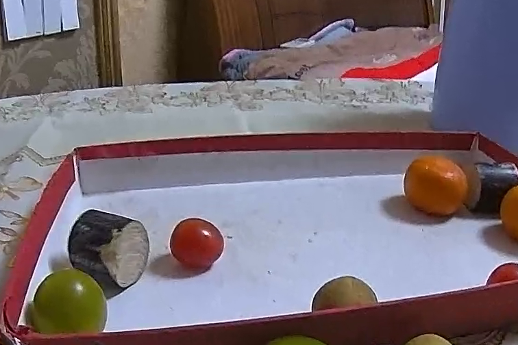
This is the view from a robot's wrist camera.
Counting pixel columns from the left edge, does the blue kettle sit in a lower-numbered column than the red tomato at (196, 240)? no
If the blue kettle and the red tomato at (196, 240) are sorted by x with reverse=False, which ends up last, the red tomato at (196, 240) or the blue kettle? the blue kettle
